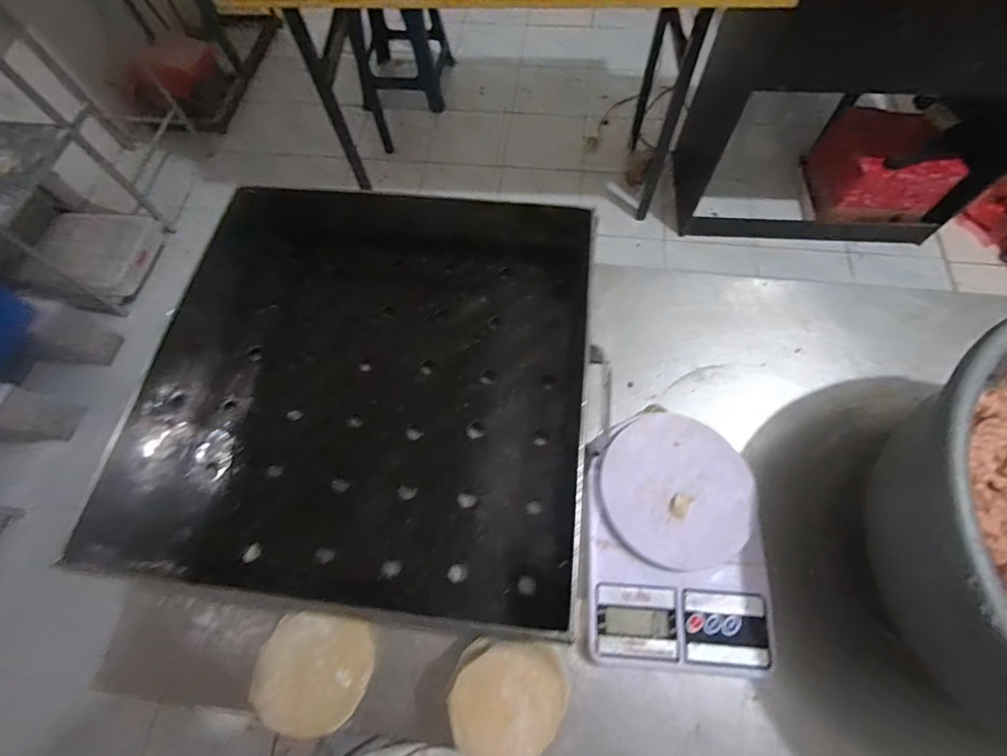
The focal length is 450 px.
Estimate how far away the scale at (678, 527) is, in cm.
39.7
